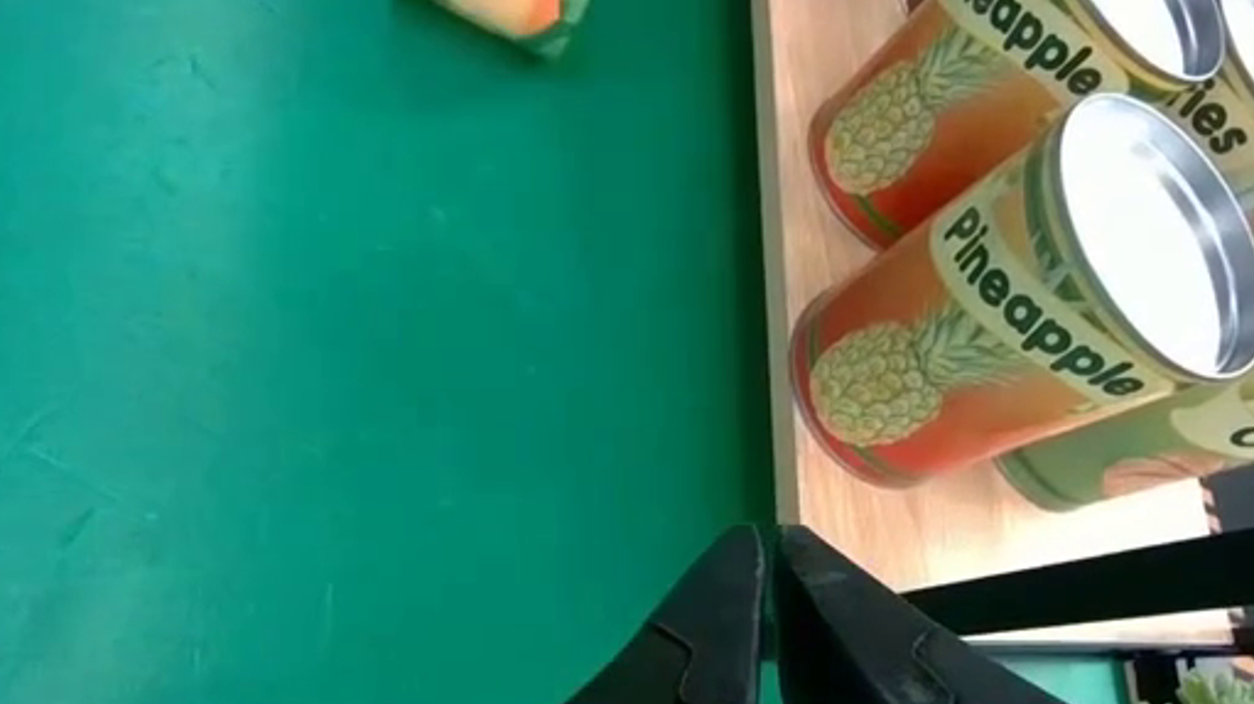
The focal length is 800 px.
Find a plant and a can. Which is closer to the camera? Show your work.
Plant: pixel (1220, 697), depth ≈ 23.1 cm
Can: pixel (1051, 305), depth ≈ 16.0 cm
Comparison: 16.0 < 23.1
Answer: can
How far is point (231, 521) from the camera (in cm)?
19.2
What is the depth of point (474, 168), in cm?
25.2
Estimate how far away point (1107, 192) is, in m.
0.161
